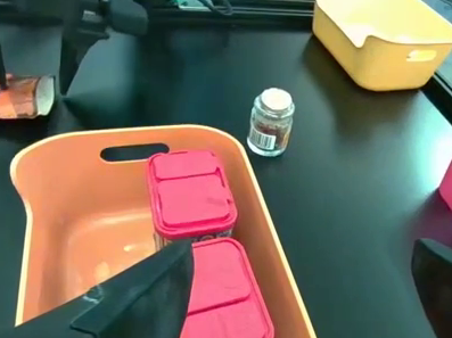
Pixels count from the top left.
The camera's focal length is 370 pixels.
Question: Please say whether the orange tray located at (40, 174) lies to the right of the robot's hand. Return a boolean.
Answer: False

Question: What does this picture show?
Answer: An orange bin holding two containers with pink-red lids sits on a black table, with a small jar, a yellow bin and parts of robot grippers around it.

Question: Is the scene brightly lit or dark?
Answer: Brightly lit

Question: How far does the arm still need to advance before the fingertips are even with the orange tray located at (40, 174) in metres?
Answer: 0.128 meters.

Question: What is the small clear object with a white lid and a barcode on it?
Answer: It is a small jar that looks like a spice jar.

